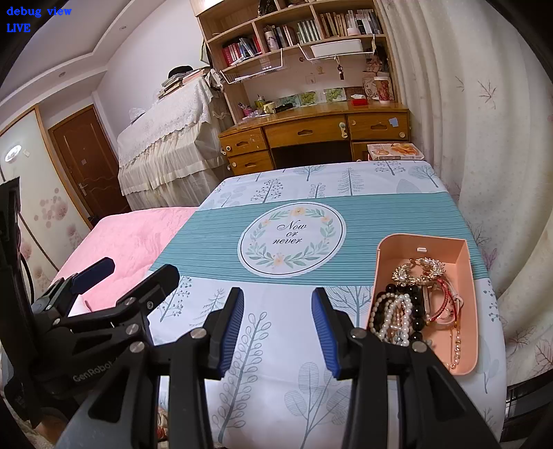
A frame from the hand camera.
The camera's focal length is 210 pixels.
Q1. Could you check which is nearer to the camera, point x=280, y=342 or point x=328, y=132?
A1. Point x=280, y=342 sits closer.

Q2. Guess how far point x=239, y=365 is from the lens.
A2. Around 22.5cm.

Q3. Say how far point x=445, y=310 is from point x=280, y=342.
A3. About 21.5cm apart.

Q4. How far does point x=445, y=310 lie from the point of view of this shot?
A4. Close to 19.0cm.

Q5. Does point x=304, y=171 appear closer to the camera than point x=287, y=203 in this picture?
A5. no

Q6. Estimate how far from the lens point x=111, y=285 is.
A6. About 67.0cm from the camera.

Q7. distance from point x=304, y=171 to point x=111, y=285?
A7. Looks like 87.1cm.

